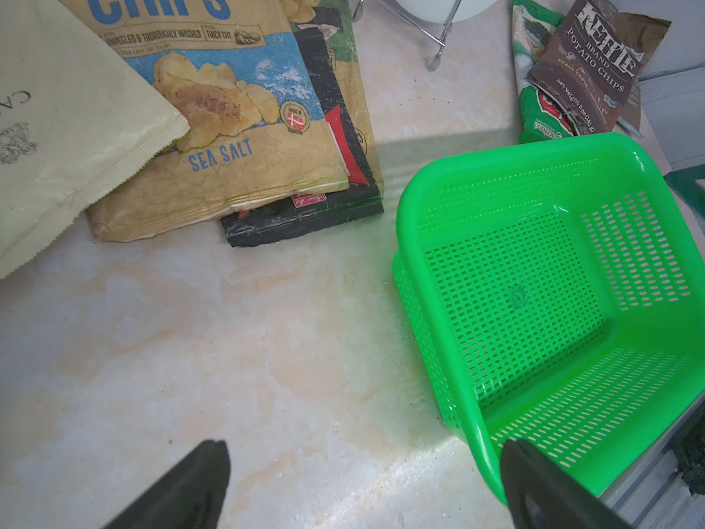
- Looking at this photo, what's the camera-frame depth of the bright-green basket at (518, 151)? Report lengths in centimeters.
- It's 26.9 cm away.
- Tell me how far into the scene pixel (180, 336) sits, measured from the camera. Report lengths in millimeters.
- Looks like 231 mm.
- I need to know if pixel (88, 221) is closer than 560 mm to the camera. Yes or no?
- yes
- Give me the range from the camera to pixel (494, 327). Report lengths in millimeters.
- About 326 mm.
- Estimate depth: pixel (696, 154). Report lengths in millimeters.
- Somewhere near 553 mm.
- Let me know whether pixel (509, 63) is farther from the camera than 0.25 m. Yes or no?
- yes
